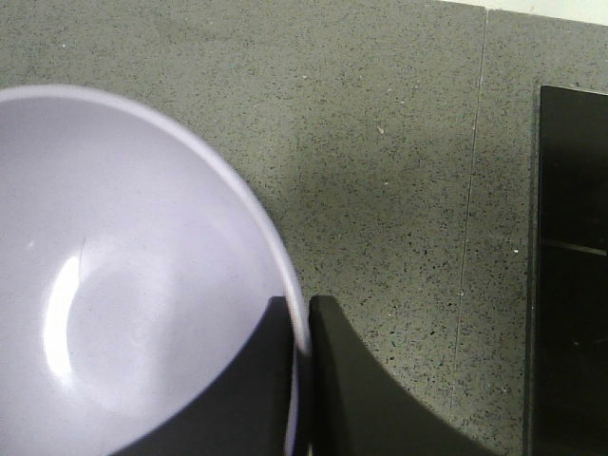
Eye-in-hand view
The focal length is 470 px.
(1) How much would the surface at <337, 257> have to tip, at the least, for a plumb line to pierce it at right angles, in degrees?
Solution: 0
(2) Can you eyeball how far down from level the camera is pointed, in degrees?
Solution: 66
